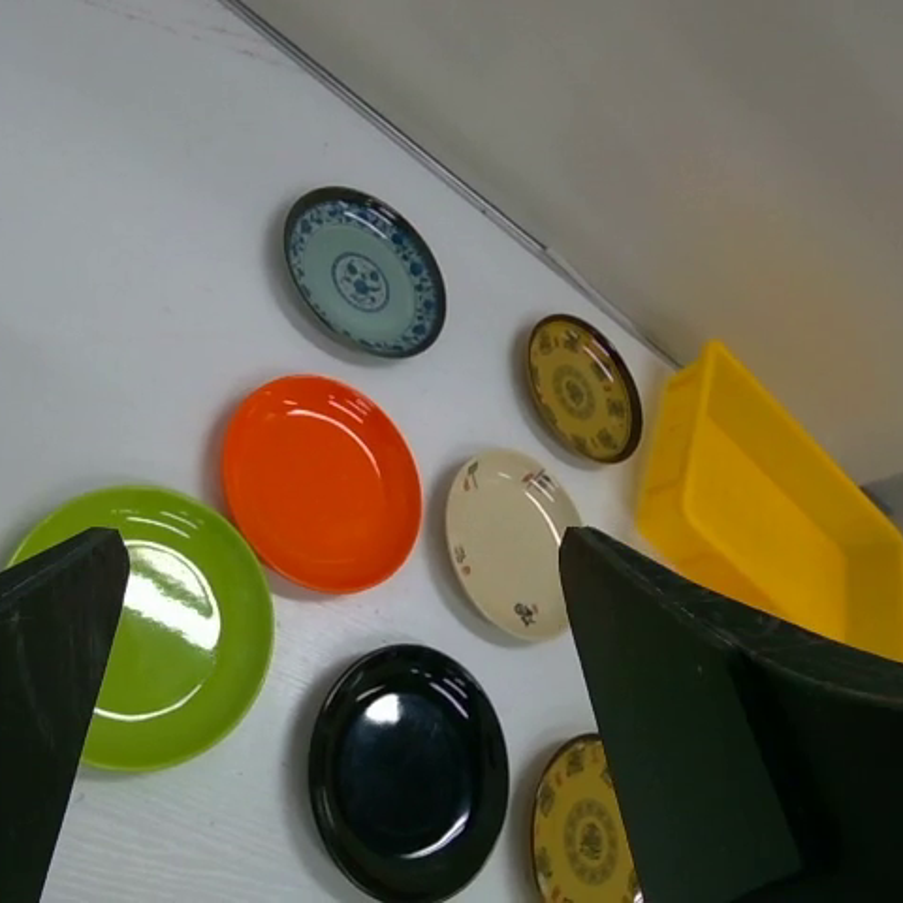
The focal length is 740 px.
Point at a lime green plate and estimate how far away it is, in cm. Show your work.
Location: (166, 631)
Edge pixels: (106, 488), (203, 750)
Size in the image = sqrt((203 - 106)^2 + (750 - 488)^2) = 279 px
Actual size ≈ 15.1 cm
Depth = focal length * actual size / size in the image = 740 * 15.1 / 279 = 40.1 cm
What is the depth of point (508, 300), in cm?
68.5
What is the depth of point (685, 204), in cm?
67.5
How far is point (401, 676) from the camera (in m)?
0.469
